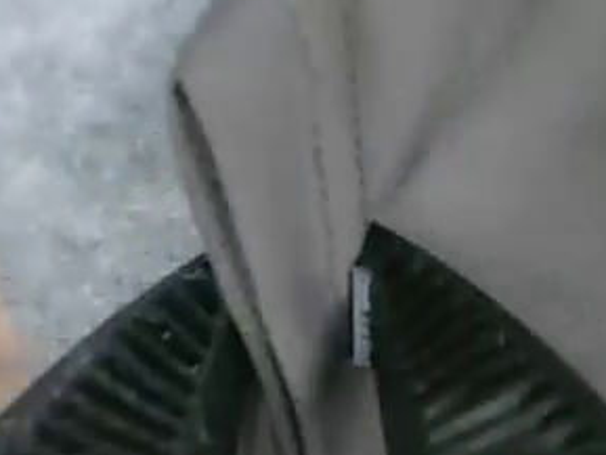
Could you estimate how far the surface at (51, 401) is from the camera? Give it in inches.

3.9 inches.

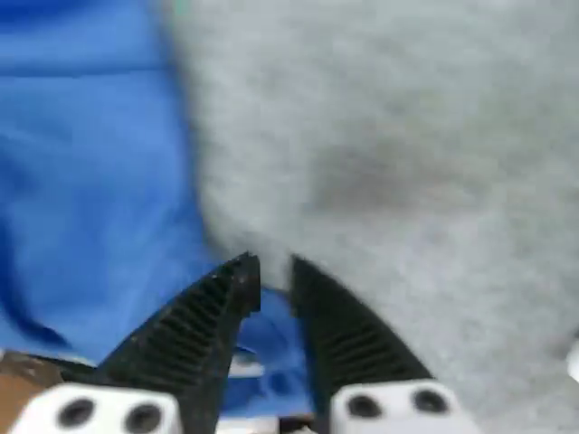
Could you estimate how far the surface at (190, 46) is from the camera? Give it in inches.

4.3 inches.

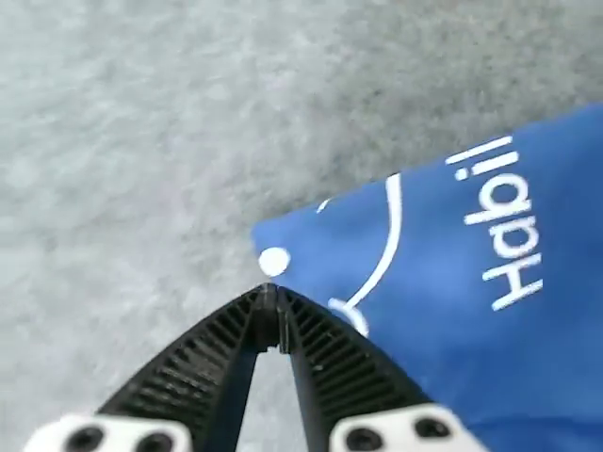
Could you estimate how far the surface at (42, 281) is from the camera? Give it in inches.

7.4 inches.

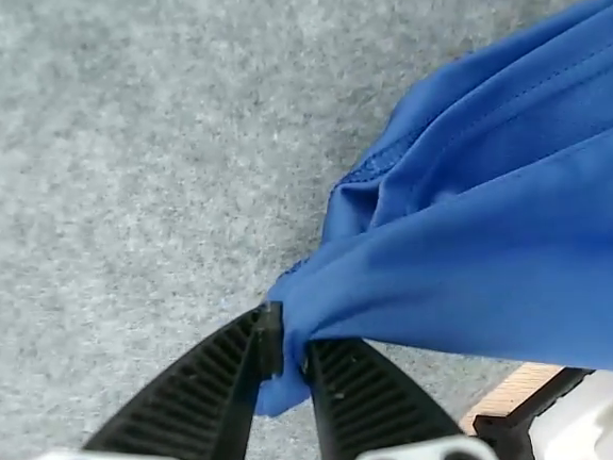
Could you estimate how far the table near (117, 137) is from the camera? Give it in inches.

6.1 inches.

